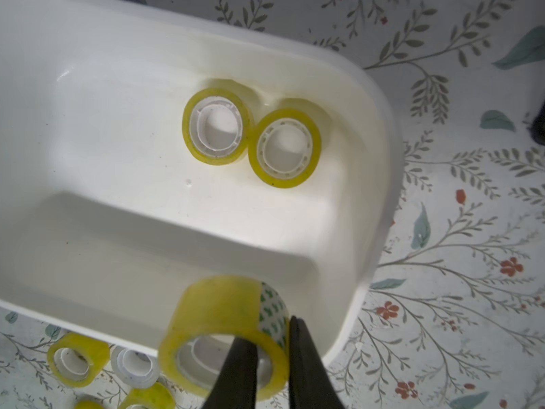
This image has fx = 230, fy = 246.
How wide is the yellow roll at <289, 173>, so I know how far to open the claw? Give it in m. Approximately 0.046 m.
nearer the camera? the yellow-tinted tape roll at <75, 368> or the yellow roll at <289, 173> The yellow roll.
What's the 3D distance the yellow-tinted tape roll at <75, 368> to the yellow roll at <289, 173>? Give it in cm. Approximately 27.2 cm.
